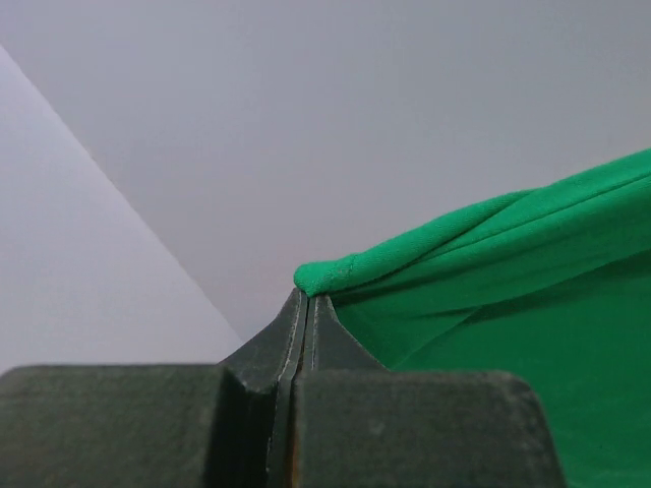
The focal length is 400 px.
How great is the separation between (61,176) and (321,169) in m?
0.323

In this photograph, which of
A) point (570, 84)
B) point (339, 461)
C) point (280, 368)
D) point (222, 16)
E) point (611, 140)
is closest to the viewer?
point (339, 461)

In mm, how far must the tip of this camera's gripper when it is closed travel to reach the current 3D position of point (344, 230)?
468

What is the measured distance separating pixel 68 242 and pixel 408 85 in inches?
17.28

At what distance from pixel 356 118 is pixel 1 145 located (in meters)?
0.395

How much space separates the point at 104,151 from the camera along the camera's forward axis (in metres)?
0.524

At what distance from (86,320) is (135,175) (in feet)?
0.683

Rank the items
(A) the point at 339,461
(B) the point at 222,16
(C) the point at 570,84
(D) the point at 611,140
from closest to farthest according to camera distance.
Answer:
(A) the point at 339,461 < (B) the point at 222,16 < (C) the point at 570,84 < (D) the point at 611,140

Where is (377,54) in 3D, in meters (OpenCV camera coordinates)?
(0.056, -0.221, 0.450)

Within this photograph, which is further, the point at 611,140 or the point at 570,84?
the point at 611,140

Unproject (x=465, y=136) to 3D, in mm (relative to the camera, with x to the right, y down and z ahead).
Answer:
(179, -146, 518)

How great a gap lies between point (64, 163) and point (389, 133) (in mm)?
407

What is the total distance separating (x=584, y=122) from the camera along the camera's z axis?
19.89 inches

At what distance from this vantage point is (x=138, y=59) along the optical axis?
0.451 metres

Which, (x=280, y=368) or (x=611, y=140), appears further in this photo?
(x=611, y=140)

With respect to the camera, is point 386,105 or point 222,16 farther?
point 386,105

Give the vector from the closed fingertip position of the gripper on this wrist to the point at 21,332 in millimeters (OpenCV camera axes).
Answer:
(-287, 62, 227)

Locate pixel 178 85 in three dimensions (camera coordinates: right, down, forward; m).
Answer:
(-0.178, -0.194, 0.471)

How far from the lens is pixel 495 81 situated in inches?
18.46

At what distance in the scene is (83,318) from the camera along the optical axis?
444 mm

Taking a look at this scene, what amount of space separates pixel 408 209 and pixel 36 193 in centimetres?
47.0

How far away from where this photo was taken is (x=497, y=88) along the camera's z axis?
474 millimetres

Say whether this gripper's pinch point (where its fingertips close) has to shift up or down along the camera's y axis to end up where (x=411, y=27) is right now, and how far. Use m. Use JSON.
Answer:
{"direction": "up", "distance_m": 0.260}

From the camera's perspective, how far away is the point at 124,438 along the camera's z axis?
31 millimetres

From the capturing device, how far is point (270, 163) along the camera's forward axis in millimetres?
541

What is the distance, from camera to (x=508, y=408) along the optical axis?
32 millimetres

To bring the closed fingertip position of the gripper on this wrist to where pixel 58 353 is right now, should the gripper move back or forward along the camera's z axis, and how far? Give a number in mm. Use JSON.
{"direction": "forward", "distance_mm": 255}
